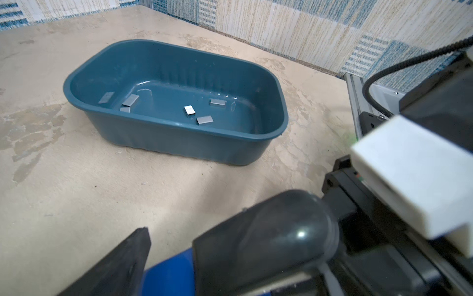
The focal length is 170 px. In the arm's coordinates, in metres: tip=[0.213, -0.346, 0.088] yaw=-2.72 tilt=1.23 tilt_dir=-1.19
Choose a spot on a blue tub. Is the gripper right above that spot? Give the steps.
Blue tub: pixel (179, 143)
Spot straight below the gripper: (215, 265)
Gap right in the image ≈ -0.048 m
Gap up in the image ≈ 0.099 m
Image right, in the arm's axes = (cos(yaw), sin(yaw)) = (cos(-2.72), sin(-2.72)) = (-0.912, -0.409)
Image up, in the arm's axes = (-sin(yaw), cos(yaw)) = (0.409, -0.912)
Move = gap right × image right + gap up × image up = -0.048 × (-0.912, -0.409) + 0.099 × (0.409, -0.912) = (0.084, -0.071) m
Target = tip + move = (0.213, -0.346) + (0.084, -0.071) = (0.297, -0.417) m
Length of the move = √(0.084² + (-0.071)²) = 0.110 m
Lined up (within 0.02 m)? 0.110 ≥ 0.02, so no
